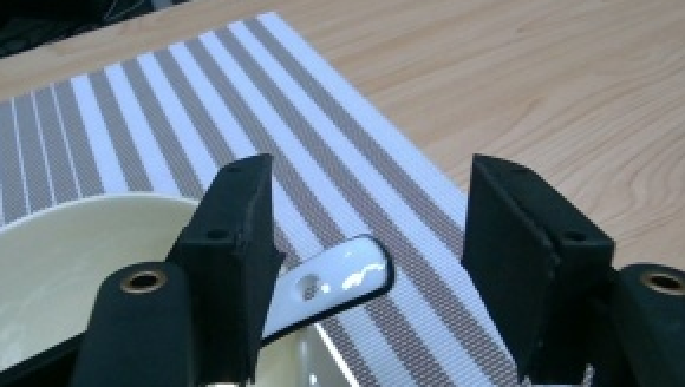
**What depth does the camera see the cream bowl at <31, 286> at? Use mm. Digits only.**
162

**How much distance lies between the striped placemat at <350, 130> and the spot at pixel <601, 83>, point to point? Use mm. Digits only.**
146

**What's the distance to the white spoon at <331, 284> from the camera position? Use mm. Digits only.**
119

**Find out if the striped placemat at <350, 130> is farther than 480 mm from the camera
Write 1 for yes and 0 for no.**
0

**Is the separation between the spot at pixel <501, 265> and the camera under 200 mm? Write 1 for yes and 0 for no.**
1

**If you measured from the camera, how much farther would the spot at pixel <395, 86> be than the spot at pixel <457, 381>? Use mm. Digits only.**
123

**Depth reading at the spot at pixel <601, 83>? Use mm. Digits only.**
293

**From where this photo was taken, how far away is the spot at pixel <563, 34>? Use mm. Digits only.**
332

